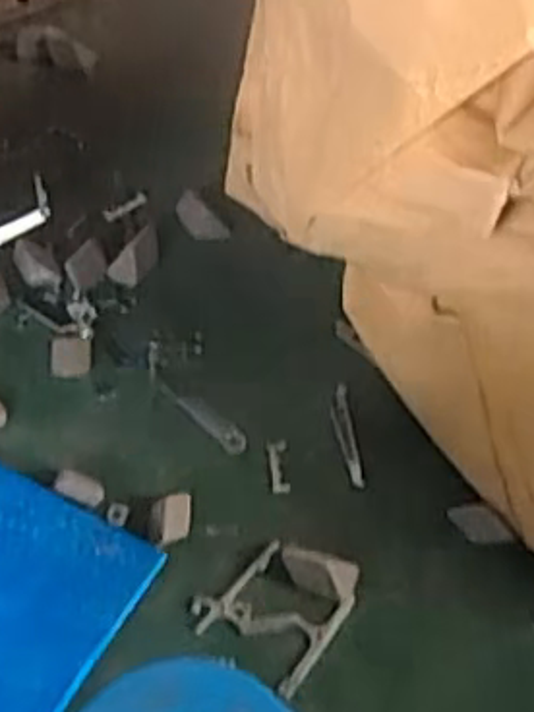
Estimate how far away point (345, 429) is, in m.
0.51
